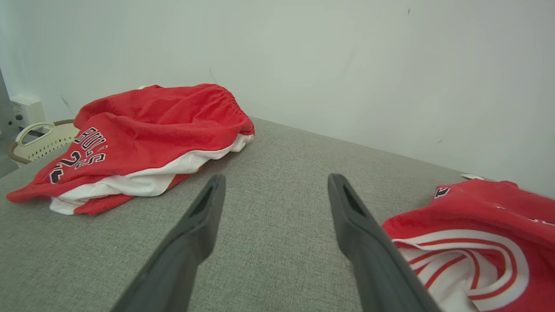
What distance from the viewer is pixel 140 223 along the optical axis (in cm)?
21.3

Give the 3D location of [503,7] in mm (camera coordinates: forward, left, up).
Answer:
(467, -419, 275)

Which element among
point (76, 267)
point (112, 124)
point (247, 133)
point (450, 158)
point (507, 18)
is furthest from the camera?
point (450, 158)

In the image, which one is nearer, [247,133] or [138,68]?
[247,133]

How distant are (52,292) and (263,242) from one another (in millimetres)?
150

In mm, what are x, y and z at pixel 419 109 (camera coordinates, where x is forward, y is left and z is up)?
(564, -307, 101)

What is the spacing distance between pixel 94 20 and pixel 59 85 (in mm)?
217

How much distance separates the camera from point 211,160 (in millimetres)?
303

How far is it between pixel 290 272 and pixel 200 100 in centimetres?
23.2

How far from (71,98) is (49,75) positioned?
0.261ft

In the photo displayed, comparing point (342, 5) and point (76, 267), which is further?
point (342, 5)

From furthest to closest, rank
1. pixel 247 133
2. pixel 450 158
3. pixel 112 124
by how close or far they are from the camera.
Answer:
pixel 450 158 > pixel 247 133 > pixel 112 124

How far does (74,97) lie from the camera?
67.4 centimetres

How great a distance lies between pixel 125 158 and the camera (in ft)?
0.776

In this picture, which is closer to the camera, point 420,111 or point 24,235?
point 24,235

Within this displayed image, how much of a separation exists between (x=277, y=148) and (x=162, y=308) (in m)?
0.309

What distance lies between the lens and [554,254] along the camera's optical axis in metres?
0.174

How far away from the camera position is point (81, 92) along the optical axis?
0.666 m

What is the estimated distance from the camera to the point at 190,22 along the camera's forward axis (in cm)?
56.0

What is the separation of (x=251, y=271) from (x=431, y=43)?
547 millimetres

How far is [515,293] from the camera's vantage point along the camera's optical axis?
177mm

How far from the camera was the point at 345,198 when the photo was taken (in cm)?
9.1

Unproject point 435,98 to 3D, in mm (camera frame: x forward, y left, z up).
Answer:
(551, -332, 122)
